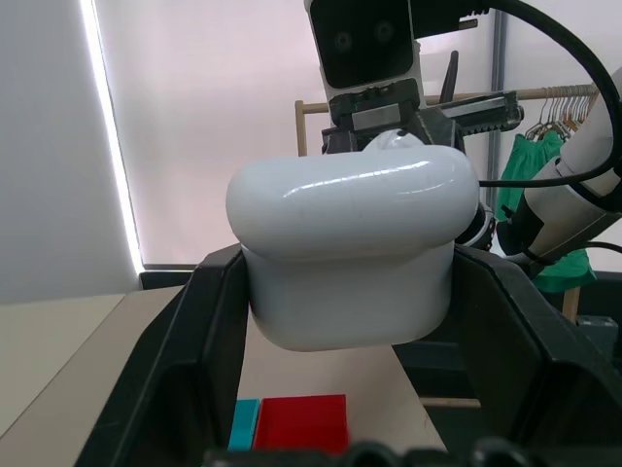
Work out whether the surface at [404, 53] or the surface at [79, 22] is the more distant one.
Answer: The surface at [79, 22], by depth.
